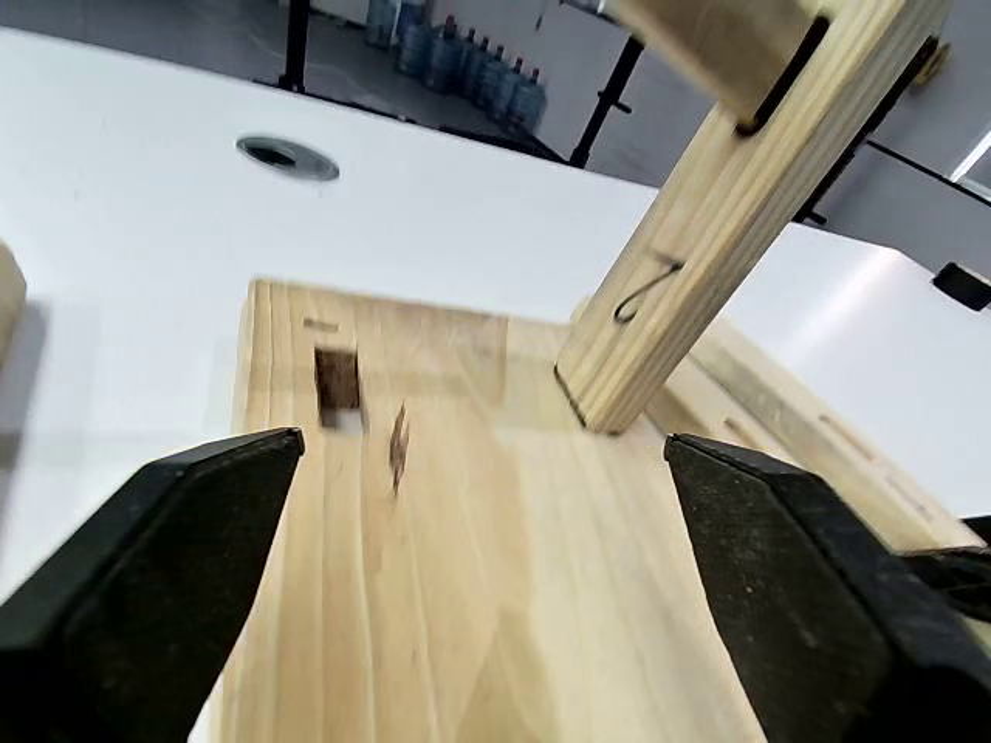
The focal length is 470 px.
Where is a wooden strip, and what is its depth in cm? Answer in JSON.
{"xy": [734, 189], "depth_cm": 14.6}
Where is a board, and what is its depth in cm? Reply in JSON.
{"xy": [483, 576], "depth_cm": 12.5}
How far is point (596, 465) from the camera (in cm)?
17.2
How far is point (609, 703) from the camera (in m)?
0.114
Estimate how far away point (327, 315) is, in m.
0.177
